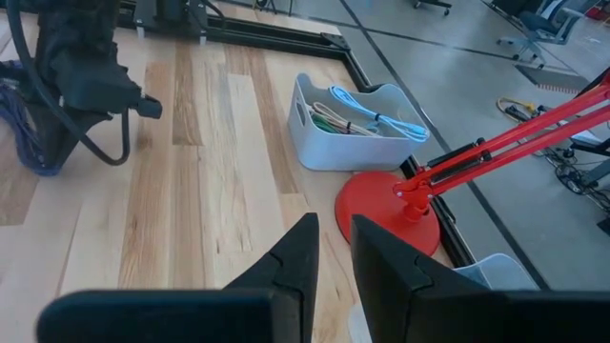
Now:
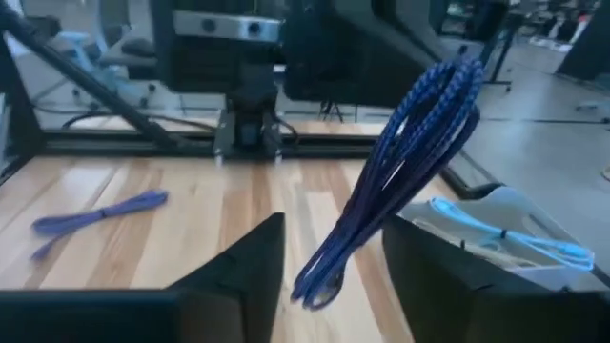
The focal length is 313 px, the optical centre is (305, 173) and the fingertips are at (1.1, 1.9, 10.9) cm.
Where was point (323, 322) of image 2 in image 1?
[231, 167]
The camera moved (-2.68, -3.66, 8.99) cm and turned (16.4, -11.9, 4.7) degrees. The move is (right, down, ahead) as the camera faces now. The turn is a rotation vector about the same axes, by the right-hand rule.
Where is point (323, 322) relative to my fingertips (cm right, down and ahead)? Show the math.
Match in image 1: (231, 167)
Lens distortion: small
With the camera's turn undone = (231, 167) rotated by (-16.4, 11.9, -4.7) degrees = (300, 261)
Parallax in y = 261 − 322 = -61 px
Pixels from centre = 261 − 173 = 88 px
Depth = (focal length × move down − pixels from centre × move ahead) ÷ parallax = (313 × (-3.66) − 88 × 8.99) ÷ (-61) = (-1145.58 − 791.12) ÷ (-61) = -1936.7 ÷ (-61) = 31.7 cm
Right of the camera = (x − centre x) × depth ÷ focal length = (323 − 305) × 31.7 ÷ 313 = 1.8 cm
Down from the camera = (y − centre y) × depth ÷ focal length = (322 − 173) × 31.7 ÷ 313 = 15.1 cm
From the fingertips = (right, down, depth) − fingertips = (1.8, 15.1, 31.7) − (1.1, 1.9, 10.9) = (0.7, 13.2, 20.8) cm
Between the fingers? no
